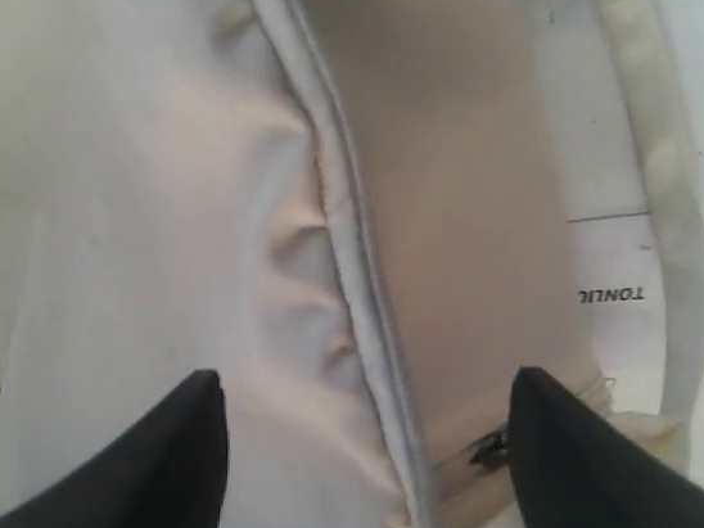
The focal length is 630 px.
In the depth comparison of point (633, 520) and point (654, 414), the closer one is point (633, 520).
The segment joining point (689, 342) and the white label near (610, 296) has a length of 3.7 centimeters.
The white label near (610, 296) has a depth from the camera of 27.9 centimeters.
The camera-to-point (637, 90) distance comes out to 25.7 centimeters.
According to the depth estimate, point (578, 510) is 8.8 centimeters from the camera.
